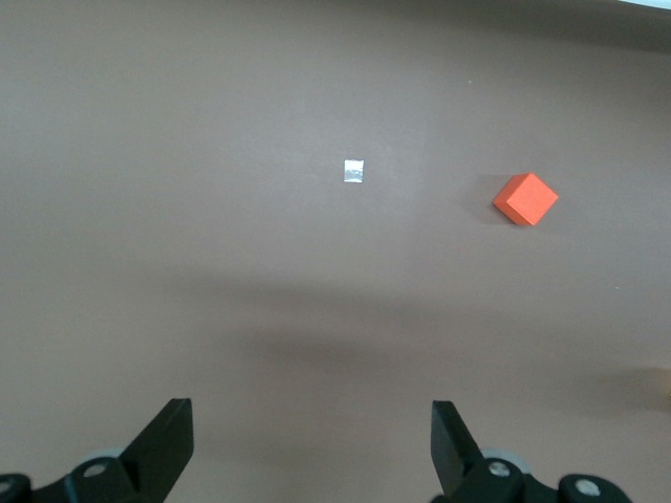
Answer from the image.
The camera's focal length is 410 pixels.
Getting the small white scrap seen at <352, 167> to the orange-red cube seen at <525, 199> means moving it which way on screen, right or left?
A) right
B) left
A
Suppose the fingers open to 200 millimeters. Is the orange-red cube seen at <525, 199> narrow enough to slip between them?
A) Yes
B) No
A
